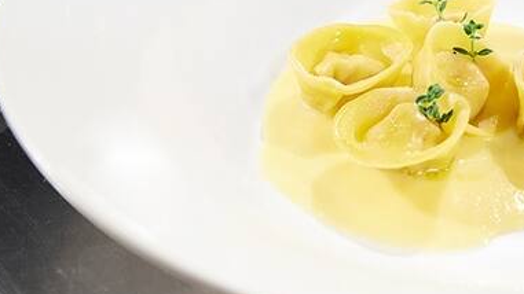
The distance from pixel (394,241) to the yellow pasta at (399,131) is 0.042 m.
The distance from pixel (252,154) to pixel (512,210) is 0.083 m.
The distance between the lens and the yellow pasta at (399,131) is 0.413 m.
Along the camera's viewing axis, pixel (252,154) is 0.418 m out.
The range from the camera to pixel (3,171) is 0.415 m.
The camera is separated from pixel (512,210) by 0.399 m.
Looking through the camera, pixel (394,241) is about 0.384 m away.
